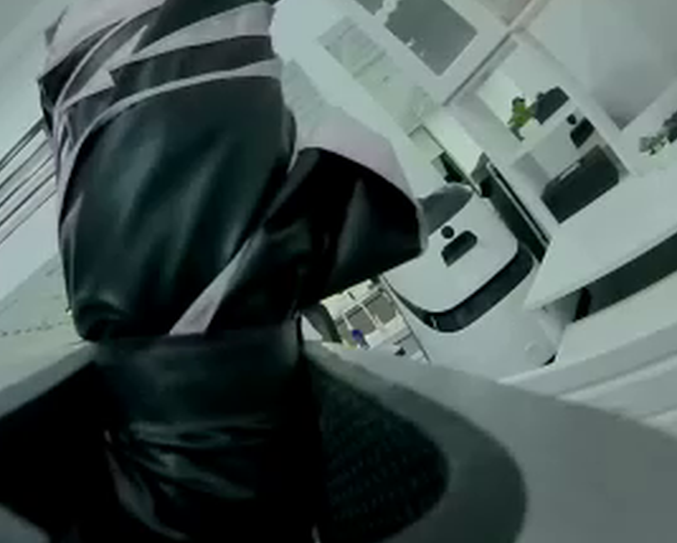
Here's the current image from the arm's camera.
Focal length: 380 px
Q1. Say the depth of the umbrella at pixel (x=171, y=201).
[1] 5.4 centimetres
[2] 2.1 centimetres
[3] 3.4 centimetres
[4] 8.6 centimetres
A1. [4]

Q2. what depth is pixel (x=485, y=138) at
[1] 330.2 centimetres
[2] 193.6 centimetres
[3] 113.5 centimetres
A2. [3]

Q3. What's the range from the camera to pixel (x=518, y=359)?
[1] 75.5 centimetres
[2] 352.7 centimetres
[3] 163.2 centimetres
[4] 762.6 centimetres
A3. [3]

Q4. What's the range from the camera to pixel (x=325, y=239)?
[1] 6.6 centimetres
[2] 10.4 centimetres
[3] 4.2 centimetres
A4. [2]

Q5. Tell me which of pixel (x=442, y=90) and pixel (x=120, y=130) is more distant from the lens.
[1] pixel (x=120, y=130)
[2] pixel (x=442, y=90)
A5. [2]

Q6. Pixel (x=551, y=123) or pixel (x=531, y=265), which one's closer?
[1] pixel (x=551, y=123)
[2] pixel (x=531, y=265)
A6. [1]

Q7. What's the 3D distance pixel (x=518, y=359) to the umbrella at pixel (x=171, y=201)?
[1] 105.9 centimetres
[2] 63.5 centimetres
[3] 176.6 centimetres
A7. [3]

